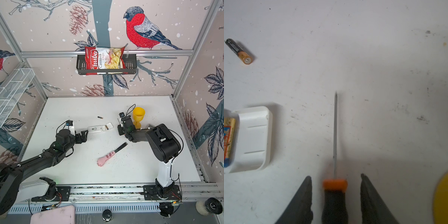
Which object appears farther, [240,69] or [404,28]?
[404,28]

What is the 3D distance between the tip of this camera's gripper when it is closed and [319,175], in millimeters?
21

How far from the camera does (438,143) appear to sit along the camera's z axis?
0.119 metres

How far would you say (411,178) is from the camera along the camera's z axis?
0.109 meters

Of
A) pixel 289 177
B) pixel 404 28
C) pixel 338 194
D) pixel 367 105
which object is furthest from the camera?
pixel 404 28

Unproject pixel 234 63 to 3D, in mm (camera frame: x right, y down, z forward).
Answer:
(-127, -57, 156)

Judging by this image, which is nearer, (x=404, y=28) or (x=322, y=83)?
(x=322, y=83)

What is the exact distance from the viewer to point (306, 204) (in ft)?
0.246

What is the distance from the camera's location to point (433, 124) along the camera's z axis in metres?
0.126

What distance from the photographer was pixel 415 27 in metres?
0.177

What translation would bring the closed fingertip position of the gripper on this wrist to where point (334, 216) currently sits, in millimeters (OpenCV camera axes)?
(-1, 16, -11)

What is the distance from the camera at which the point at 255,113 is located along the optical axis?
0.125 m

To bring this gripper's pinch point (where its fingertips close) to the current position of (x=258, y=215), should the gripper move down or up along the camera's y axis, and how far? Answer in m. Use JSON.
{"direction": "down", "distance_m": 0.027}

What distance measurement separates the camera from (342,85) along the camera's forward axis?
0.469 ft

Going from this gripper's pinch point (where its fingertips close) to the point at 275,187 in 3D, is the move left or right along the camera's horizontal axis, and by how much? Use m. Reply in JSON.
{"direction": "left", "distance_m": 0.051}

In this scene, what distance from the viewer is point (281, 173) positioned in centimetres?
11.1

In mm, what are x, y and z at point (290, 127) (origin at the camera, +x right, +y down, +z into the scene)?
(-46, 14, 126)

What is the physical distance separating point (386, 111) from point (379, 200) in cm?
8.2

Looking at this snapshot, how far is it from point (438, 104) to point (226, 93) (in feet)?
0.761

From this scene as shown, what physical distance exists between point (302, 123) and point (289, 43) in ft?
0.359

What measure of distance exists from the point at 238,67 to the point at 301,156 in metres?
0.131

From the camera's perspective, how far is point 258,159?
0.113 m

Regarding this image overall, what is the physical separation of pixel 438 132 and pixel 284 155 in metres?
0.148

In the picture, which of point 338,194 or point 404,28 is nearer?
point 338,194

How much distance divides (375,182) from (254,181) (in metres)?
0.104

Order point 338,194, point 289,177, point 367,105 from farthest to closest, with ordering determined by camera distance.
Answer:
point 367,105
point 289,177
point 338,194

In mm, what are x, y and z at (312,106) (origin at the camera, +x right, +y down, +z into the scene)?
(-25, -6, 134)
